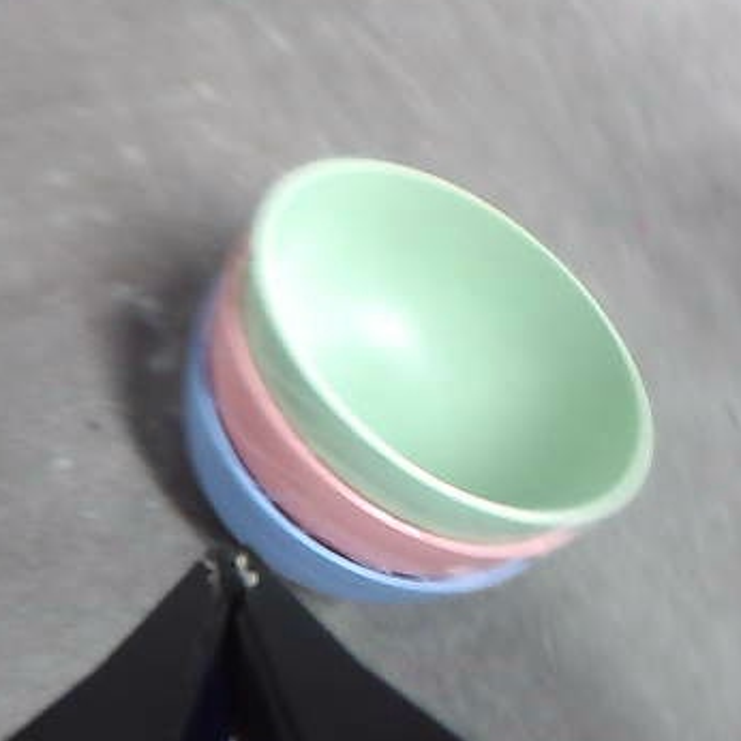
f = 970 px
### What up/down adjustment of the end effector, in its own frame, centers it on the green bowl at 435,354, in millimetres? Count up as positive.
-61

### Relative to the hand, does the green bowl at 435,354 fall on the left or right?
right

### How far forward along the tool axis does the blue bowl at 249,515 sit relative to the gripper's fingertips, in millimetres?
182

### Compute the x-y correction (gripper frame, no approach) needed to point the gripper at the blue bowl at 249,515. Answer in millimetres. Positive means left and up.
(-5, -84)

